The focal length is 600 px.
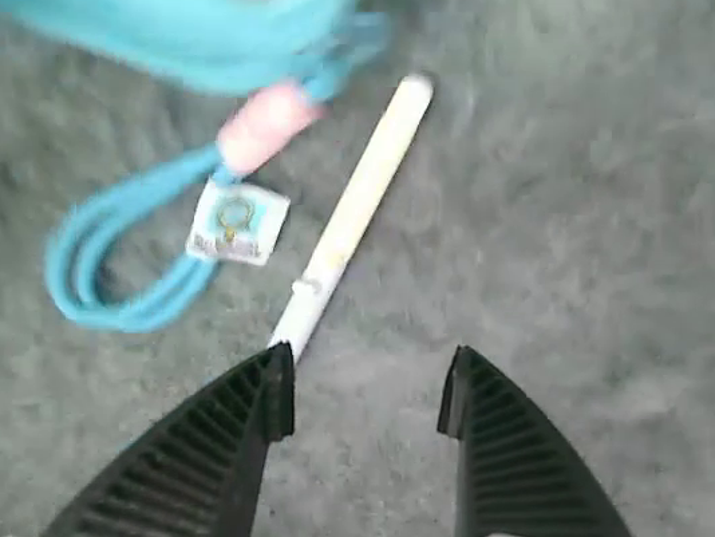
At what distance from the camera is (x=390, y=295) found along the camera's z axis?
0.22 metres

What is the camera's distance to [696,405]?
23.2 cm

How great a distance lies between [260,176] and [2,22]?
9.3cm

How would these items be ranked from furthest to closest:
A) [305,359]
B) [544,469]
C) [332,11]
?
[305,359] > [332,11] > [544,469]

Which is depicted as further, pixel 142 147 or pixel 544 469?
pixel 142 147

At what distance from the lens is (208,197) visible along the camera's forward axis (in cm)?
20.5

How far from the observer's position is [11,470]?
234 millimetres

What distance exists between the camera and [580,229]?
213mm

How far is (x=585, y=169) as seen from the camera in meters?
0.21

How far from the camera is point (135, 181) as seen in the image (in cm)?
20.3

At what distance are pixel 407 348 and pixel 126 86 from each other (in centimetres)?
13.2

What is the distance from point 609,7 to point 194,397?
175 mm

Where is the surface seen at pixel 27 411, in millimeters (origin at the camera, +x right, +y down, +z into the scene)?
(-125, 54, 227)

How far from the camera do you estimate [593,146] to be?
0.20 metres

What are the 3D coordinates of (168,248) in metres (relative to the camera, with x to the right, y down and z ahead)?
(-0.067, -0.007, 0.211)

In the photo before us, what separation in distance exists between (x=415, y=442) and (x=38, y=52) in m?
0.19

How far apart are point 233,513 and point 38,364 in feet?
0.53

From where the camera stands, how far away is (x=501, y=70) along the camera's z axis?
0.650 ft

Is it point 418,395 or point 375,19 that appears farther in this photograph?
point 418,395

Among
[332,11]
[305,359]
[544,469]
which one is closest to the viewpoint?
[544,469]

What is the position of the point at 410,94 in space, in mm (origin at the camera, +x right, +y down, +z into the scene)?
(17, -57, 197)

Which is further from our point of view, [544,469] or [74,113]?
[74,113]

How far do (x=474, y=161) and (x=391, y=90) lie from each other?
0.121ft
